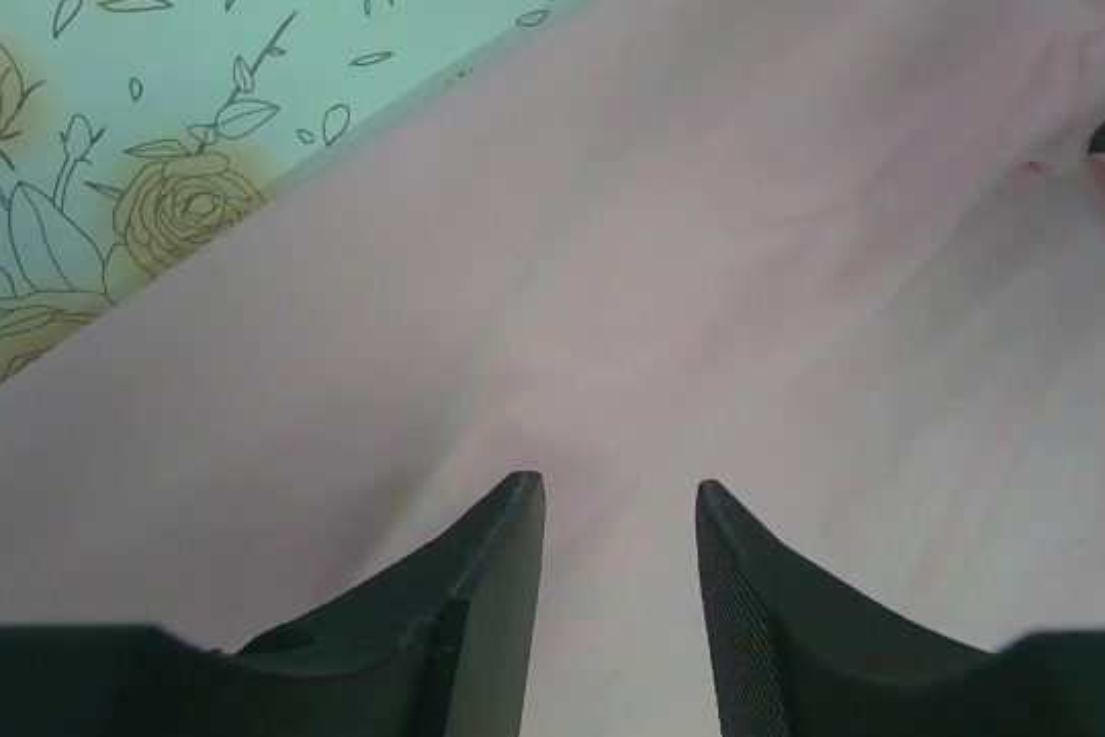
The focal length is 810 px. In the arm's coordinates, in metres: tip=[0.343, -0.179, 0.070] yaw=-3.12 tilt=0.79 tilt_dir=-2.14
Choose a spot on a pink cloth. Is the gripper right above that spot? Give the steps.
Pink cloth: at (743, 232)
Where the gripper would land: (505, 424)
Error right in the picture ≈ 0.069 m
Error up in the picture ≈ 0.045 m
Picture right, in the arm's axes = (cos(yaw), sin(yaw)) = (cos(-3.12), sin(-3.12)) = (-1.000, -0.022)
Picture up, in the arm's axes = (-sin(yaw), cos(yaw)) = (0.022, -1.000)
Move = error right × picture right + error up × picture up = 0.069 × (-1.000, -0.022) + 0.045 × (0.022, -1.000) = (-0.068, -0.047) m
New position = tip + move = (0.343, -0.179) + (-0.068, -0.047) = (0.275, -0.226) m
Length of the move = √((-0.068)² + (-0.047)²) = 0.083 m
Lined up (within 0.02 m)? 0.083 ≥ 0.02, so no
